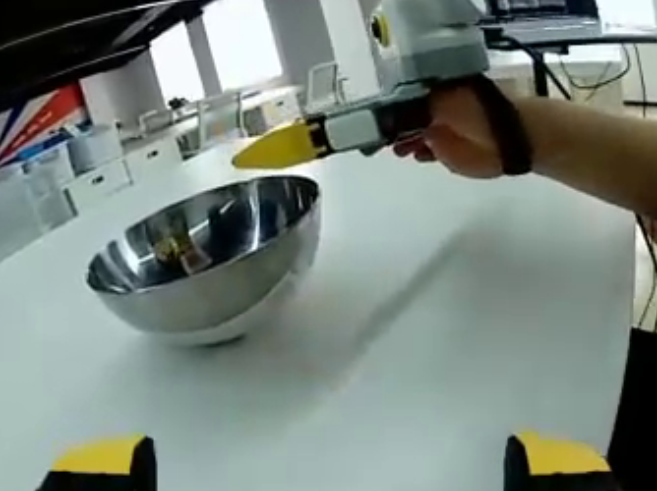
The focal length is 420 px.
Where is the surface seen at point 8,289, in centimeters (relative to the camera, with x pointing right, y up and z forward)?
(-60.2, -8.4, 60.9)

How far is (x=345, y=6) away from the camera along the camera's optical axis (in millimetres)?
4008

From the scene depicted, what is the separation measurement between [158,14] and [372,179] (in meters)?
6.252

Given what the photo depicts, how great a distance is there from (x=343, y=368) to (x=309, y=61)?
4.497 meters

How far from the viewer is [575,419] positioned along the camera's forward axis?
17.5cm

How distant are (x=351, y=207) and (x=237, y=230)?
7.25 inches

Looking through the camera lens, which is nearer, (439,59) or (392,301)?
(439,59)

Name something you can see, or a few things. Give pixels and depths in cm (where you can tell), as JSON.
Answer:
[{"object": "white table", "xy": [339, 413], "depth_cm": 23.0}, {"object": "stainless steel bowl", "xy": [211, 256]}]

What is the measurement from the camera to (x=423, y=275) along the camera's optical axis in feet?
1.111

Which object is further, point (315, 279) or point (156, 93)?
point (156, 93)

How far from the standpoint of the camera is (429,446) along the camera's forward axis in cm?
19.2

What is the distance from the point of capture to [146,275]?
0.343 metres

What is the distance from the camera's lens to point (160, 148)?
240.8 cm

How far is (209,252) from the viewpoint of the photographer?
365 mm

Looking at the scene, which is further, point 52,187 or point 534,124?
point 52,187

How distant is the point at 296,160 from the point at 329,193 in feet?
1.062

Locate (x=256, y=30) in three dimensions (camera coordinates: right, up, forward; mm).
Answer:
(-957, 2853, 4937)

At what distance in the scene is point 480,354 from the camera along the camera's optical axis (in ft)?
0.790
